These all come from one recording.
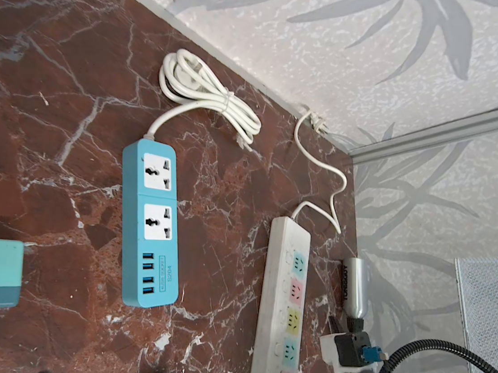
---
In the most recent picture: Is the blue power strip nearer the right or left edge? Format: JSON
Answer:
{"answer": "left"}
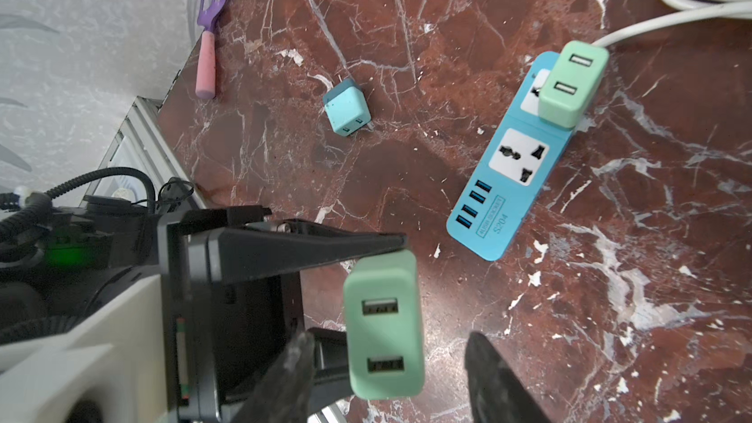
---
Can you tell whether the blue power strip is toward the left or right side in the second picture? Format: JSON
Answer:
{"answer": "right"}
